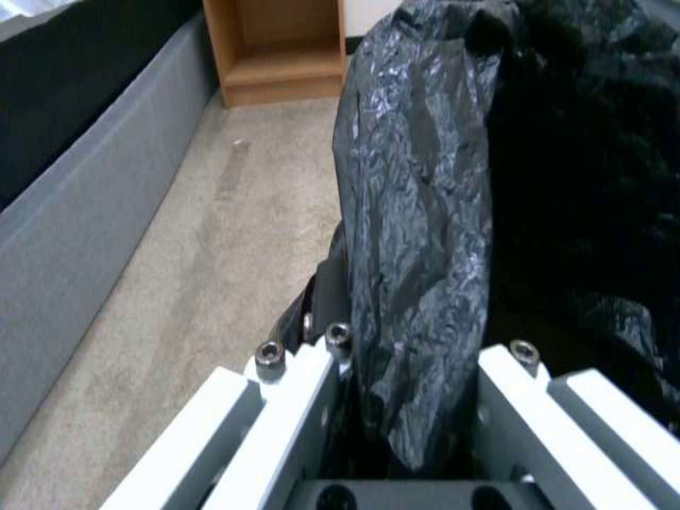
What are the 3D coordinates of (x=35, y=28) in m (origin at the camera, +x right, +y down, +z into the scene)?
(-0.473, -0.264, 0.531)

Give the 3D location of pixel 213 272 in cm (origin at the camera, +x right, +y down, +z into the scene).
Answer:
(-23.9, 2.3, 65.1)

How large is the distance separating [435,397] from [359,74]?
7.7 centimetres

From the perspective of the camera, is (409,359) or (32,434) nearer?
(409,359)

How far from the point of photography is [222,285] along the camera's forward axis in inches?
24.84

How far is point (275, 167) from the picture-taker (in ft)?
2.847

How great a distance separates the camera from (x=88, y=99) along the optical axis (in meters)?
0.642

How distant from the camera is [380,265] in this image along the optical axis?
9.2cm

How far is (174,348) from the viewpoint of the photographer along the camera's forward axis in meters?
0.549

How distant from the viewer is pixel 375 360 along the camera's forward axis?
8.8cm

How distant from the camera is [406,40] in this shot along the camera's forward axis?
0.356ft

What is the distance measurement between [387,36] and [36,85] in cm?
66.3

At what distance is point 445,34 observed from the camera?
107mm

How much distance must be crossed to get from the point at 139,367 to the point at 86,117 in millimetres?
374

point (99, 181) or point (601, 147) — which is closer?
point (601, 147)

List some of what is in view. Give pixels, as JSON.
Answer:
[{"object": "black liner", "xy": [418, 234]}]

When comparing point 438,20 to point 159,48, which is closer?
point 438,20

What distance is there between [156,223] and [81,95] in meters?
0.224
